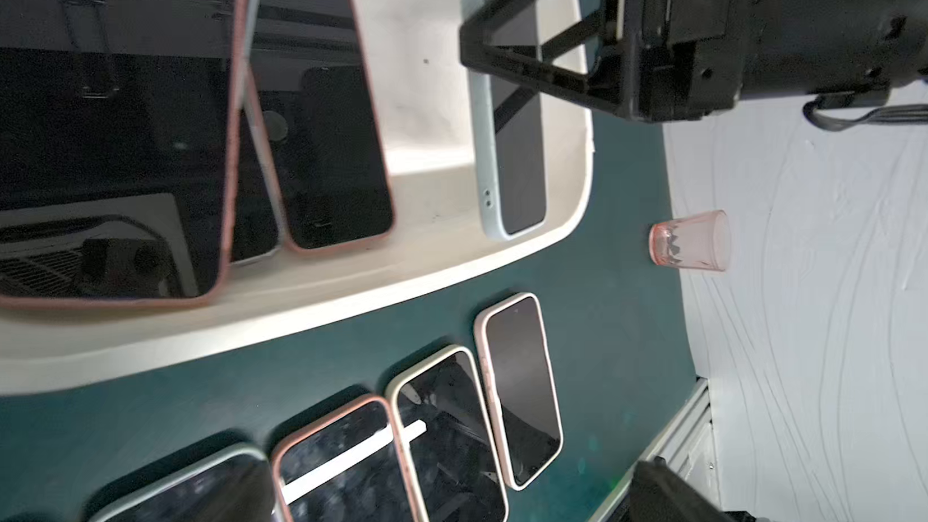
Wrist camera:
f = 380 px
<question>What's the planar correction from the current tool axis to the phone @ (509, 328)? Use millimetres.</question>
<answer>right 48 millimetres / down 99 millimetres</answer>
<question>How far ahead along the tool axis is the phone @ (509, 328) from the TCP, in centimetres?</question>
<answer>about 20.9 centimetres</answer>
